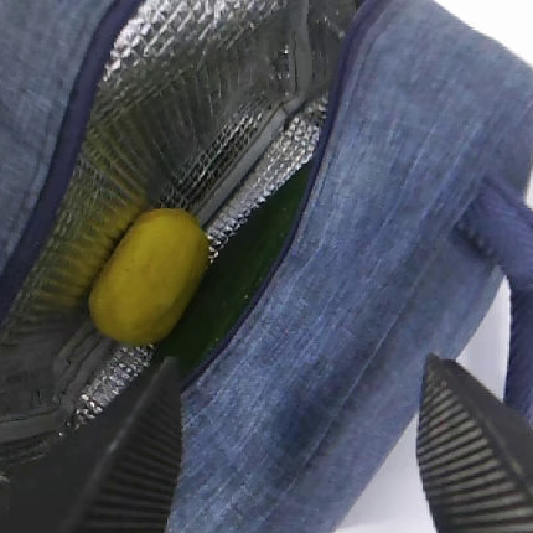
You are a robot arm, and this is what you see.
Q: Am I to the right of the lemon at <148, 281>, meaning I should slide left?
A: Yes
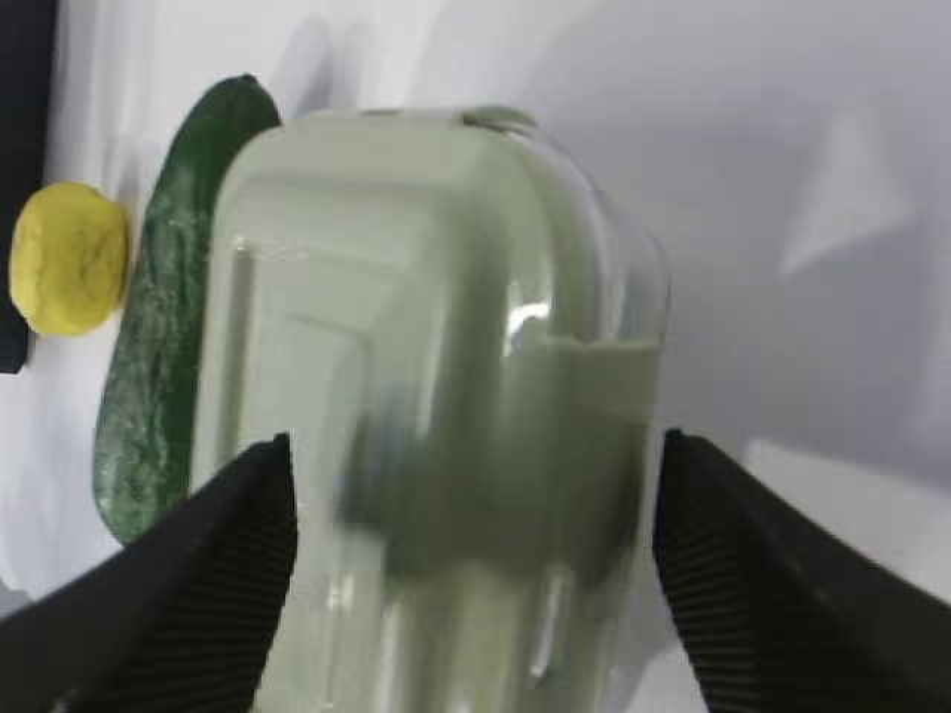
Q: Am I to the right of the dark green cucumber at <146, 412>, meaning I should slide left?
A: Yes
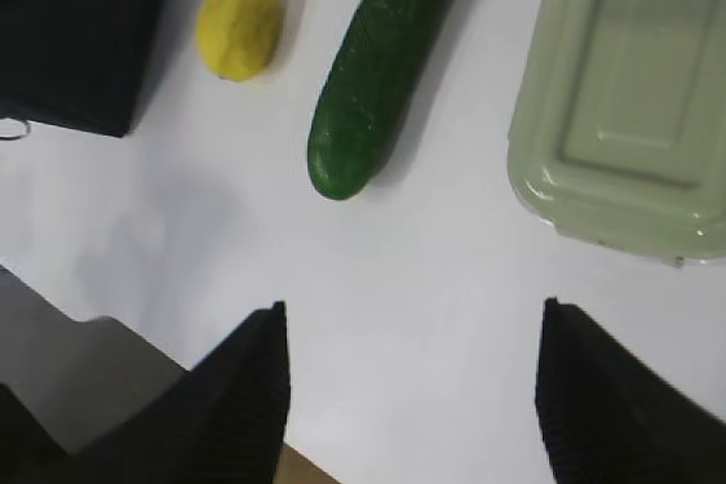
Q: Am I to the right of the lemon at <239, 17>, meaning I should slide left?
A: Yes
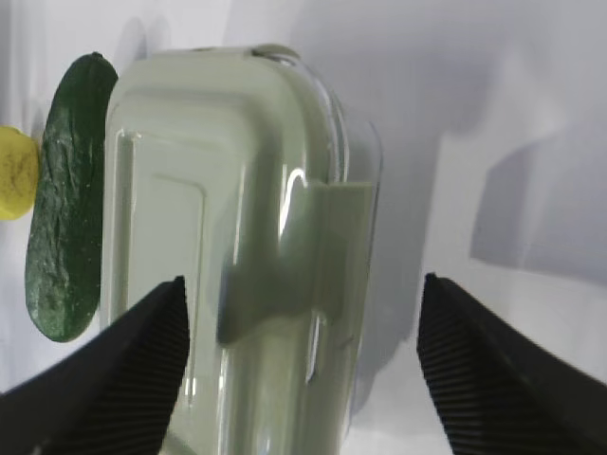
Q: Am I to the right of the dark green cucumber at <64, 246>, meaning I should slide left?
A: Yes
